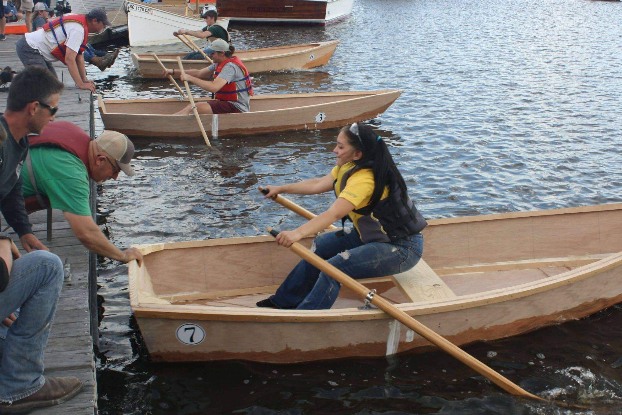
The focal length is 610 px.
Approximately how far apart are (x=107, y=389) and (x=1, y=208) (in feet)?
5.51

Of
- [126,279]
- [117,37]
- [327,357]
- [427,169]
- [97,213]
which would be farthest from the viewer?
[117,37]

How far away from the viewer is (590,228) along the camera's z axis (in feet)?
21.9

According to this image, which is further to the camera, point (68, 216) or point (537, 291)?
point (537, 291)

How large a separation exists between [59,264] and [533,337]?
435cm

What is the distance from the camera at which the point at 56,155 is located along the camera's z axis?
4.42m

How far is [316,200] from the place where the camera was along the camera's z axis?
29.3ft

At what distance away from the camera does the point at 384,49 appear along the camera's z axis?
23826mm

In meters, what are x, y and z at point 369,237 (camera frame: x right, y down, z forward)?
(0.52, 0.26, 5.37)

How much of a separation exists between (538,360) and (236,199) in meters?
4.92

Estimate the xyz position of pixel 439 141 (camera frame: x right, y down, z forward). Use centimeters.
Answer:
(255, -130, 1189)

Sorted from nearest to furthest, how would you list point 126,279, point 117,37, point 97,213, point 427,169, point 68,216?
point 68,216 < point 126,279 < point 97,213 < point 427,169 < point 117,37

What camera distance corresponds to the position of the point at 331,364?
532 centimetres

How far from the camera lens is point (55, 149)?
443cm

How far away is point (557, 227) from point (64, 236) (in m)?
5.15

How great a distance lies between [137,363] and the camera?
5329 millimetres

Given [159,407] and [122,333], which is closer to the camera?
[159,407]

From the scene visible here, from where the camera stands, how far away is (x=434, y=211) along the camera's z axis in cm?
868

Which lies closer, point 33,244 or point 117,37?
point 33,244

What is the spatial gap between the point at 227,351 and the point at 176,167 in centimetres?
542

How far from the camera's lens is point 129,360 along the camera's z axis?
5.38 metres

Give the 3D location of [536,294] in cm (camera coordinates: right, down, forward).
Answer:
(204, 79, 539)

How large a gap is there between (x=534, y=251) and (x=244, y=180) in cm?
470
